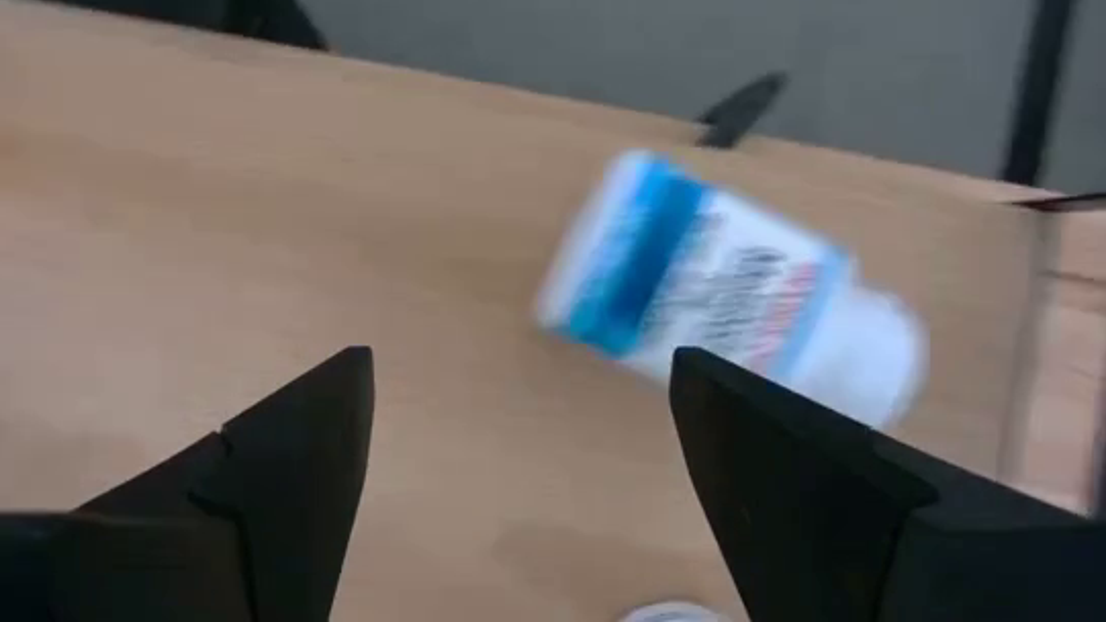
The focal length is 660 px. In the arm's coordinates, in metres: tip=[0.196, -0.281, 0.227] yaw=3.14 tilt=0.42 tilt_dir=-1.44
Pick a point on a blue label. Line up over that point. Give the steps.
Blue label: pixel (730, 295)
Where the gripper would land: (520, 337)
Offset right in the image ≈ 0.047 m
Offset up in the image ≈ 0.012 m
Image right, in the arm's axes = (cos(yaw), sin(yaw)) = (cos(3.14), sin(3.14)) = (-1.000, 0.002)
Image up, in the arm's axes = (-sin(yaw), cos(yaw)) = (-0.002, -1.000)
Move = offset right × image right + offset up × image up = 0.047 × (-1.000, 0.002) + 0.012 × (-0.002, -1.000) = (-0.047, -0.012) m
Target = tip + move = (0.196, -0.281) + (-0.047, -0.012) = (0.149, -0.293) m
Length of the move = √((-0.047)² + (-0.012)²) = 0.049 m
Lined up to begin with (within 0.02 m)? 0.049 ≥ 0.02, so no
